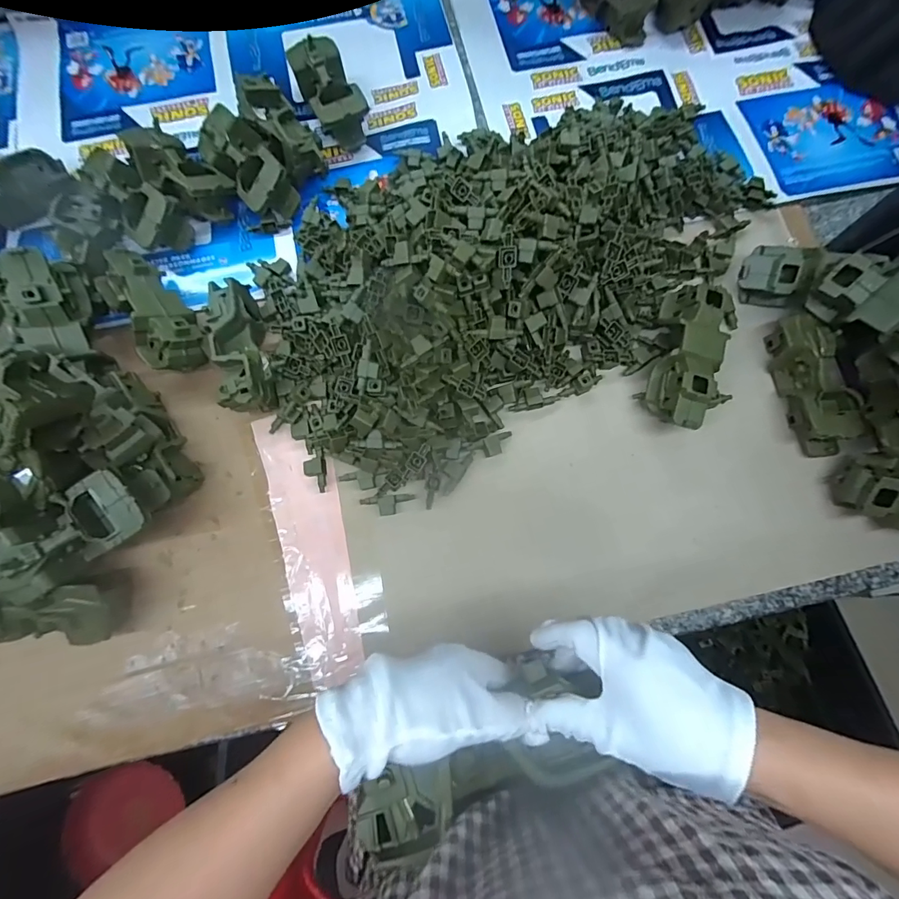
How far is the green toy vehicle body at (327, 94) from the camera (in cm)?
65.5
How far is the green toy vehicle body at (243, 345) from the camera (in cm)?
57.4
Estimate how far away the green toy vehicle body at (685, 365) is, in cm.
57.0
